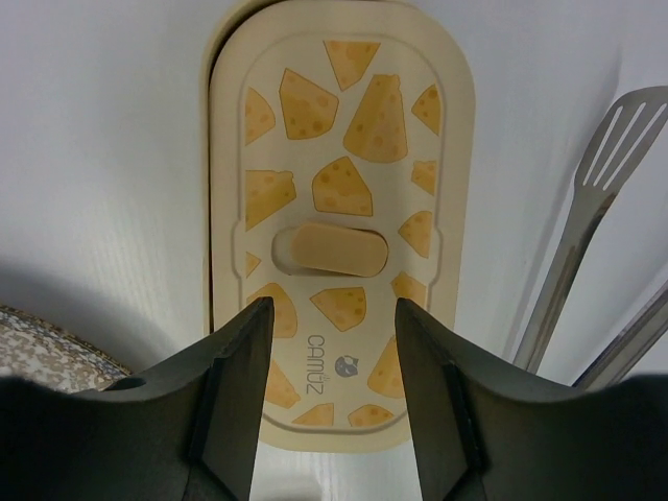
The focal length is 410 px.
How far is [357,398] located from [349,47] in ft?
0.468

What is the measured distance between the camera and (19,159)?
0.182 m

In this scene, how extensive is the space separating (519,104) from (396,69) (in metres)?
0.098

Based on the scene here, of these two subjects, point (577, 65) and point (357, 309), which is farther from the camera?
point (577, 65)

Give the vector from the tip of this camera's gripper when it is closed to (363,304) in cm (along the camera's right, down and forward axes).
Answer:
(1.2, 0.1, 2.2)

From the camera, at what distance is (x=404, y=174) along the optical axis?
0.524 ft

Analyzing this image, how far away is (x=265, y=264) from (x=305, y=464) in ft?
0.517

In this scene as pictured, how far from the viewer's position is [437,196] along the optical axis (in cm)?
16.3

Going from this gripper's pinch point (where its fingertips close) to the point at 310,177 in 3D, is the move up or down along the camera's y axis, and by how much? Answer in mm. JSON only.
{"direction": "up", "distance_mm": 49}

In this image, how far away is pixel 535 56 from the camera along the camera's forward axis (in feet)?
0.678

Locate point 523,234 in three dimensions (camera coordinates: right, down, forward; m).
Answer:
(0.107, -0.012, 0.235)

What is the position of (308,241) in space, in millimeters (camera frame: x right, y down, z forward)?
(-12, -5, 161)

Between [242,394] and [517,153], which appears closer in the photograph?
[242,394]

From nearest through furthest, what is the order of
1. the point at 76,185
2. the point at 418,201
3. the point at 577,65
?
the point at 418,201, the point at 76,185, the point at 577,65

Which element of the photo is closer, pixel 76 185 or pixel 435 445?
pixel 435 445

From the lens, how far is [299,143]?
0.156 metres

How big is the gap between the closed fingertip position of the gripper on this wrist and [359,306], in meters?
0.025

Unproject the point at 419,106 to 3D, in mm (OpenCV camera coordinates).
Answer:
(30, -56, 153)

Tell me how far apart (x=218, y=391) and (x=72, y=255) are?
0.160 m

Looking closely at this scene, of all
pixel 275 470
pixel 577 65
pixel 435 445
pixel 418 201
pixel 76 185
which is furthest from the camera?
pixel 275 470

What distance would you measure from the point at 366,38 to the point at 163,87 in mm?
97

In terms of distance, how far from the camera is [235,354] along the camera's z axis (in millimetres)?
95

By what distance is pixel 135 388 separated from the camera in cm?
7.0

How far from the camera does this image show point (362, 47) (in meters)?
0.147

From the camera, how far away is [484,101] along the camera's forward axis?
0.686 ft

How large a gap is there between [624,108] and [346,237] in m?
0.171

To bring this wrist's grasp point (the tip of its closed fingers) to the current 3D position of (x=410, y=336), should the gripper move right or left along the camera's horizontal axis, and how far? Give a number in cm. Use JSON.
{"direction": "right", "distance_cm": 2.3}
